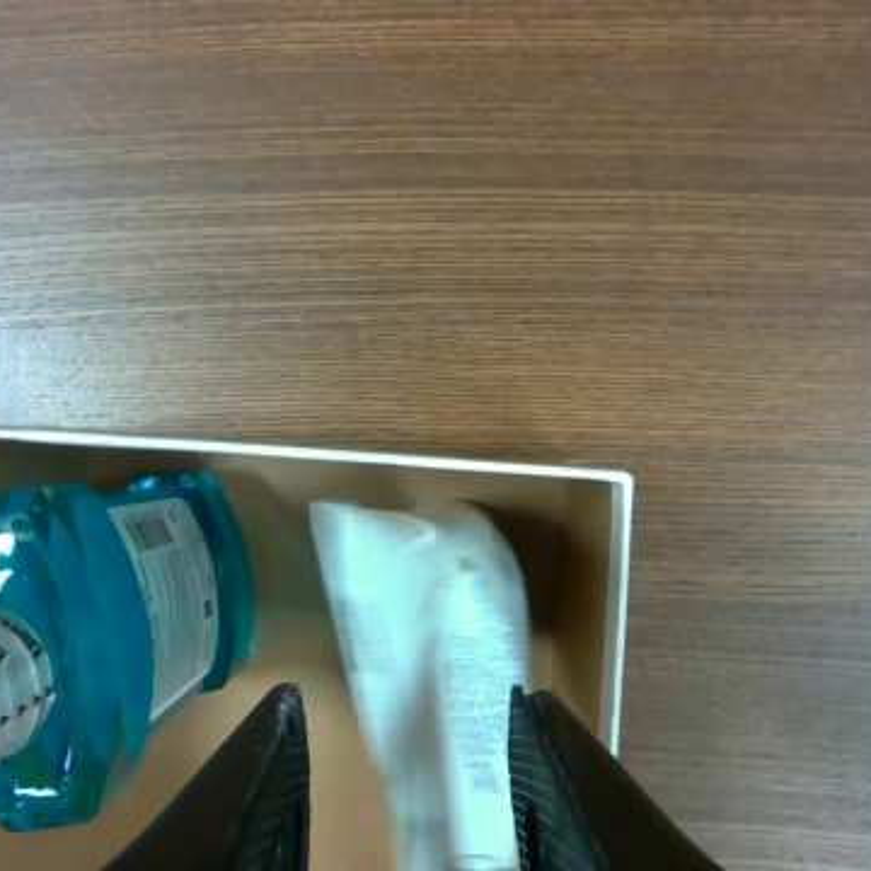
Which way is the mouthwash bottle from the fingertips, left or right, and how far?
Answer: The lateral shift required before the jaws line up with the mouthwash bottle is 76mm to the left.
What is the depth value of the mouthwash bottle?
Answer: In this image, the depth of the mouthwash bottle is roughly 141mm.
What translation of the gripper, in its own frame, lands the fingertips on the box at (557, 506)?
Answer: Using the gripper's own axes, the move from the fingertips to the box at (557, 506) is 46mm to the right, 73mm down and 180mm forward.
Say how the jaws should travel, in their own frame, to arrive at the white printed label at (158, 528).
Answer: The fingertips will meet the white printed label at (158, 528) after a gripper-frame move of 75mm to the left, 43mm down and 114mm forward.
